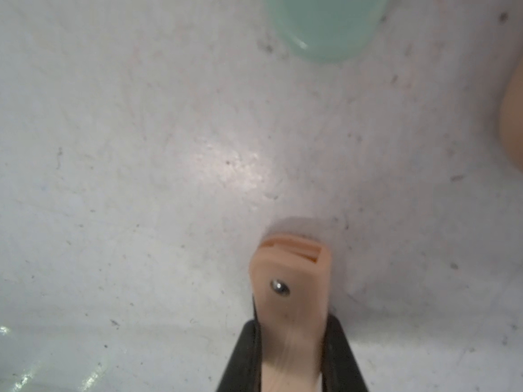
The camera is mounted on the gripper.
Which gripper-frame move puts the fingers right at the peach folding fruit knife @ (290, 315)?

left 0.0 inches, then up 0.7 inches, then back 0.3 inches

